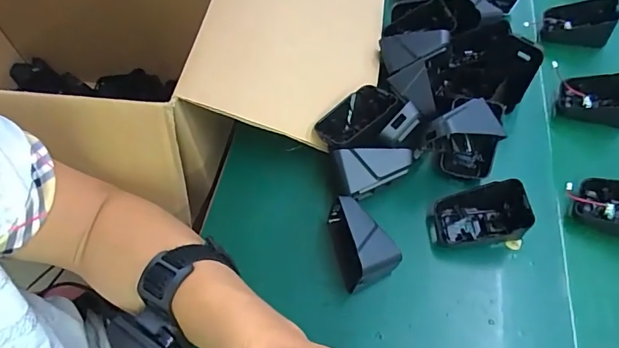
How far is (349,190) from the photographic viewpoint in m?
0.362

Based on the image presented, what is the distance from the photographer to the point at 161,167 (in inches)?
15.51

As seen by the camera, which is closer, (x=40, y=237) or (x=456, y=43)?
(x=40, y=237)

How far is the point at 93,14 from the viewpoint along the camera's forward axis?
2.561ft

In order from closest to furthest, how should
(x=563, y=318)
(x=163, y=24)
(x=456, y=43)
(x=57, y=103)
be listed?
(x=563, y=318), (x=57, y=103), (x=456, y=43), (x=163, y=24)

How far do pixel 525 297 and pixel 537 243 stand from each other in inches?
1.96

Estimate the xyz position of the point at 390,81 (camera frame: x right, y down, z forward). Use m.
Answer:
(0.078, -0.089, 0.425)

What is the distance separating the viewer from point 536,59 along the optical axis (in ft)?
1.313

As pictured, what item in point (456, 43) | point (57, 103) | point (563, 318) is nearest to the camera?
point (563, 318)

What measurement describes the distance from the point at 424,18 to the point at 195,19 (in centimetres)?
44.2

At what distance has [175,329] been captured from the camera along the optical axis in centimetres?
28.8

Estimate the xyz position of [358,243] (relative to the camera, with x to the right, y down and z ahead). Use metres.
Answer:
(0.036, 0.051, 0.322)

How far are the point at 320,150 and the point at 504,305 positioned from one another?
0.194m

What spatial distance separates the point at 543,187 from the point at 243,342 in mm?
298

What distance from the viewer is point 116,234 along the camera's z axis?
0.331 m

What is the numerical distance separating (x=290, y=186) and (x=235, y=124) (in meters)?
0.092

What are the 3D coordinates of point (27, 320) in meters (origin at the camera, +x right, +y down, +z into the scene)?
(-0.207, 0.108, 0.324)

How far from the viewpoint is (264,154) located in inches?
17.72

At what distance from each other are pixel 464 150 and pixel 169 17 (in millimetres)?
584

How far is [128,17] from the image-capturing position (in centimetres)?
77.9

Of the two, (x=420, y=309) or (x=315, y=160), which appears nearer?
(x=420, y=309)

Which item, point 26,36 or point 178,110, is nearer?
point 178,110

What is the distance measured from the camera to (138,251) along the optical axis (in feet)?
1.047
